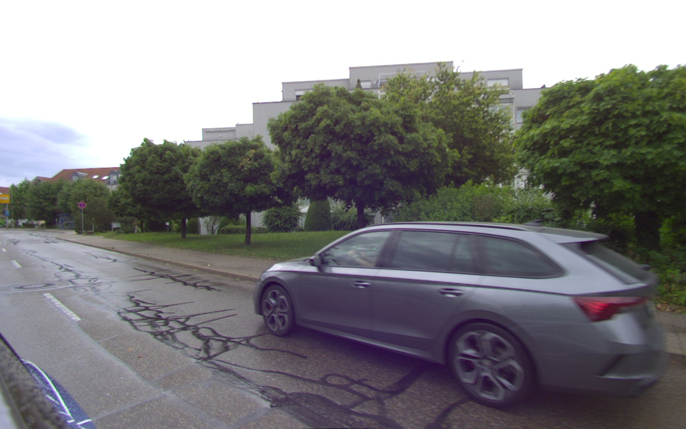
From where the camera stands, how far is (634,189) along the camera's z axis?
5542mm

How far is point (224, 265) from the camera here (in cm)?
1191

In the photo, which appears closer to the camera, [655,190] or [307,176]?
[655,190]

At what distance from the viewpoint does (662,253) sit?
2.34m

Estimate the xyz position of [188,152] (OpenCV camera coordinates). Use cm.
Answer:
(-815, -321, 1941)

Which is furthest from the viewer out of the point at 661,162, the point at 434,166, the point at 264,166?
the point at 264,166

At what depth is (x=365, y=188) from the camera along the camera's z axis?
10.0 m

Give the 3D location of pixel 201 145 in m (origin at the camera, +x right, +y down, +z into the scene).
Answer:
(-17.08, -8.31, 44.80)

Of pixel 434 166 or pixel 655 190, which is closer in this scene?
pixel 655 190

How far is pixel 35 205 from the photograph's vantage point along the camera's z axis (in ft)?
212

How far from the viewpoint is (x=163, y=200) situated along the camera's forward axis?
18.7 m

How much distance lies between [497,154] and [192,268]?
423 inches

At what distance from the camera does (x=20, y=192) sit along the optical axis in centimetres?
7760

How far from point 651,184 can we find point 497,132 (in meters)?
8.69

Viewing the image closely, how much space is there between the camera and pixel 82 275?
10285 millimetres

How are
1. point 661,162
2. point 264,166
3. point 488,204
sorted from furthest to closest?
point 264,166
point 488,204
point 661,162

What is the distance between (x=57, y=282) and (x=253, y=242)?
1021cm

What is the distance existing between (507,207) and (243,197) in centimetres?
960

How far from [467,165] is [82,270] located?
498 inches

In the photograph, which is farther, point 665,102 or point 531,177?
point 531,177

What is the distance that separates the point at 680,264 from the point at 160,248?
65.9 feet

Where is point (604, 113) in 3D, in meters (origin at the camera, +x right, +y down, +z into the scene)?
(4.38, -1.60, 5.85)

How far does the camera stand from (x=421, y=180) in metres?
10.9
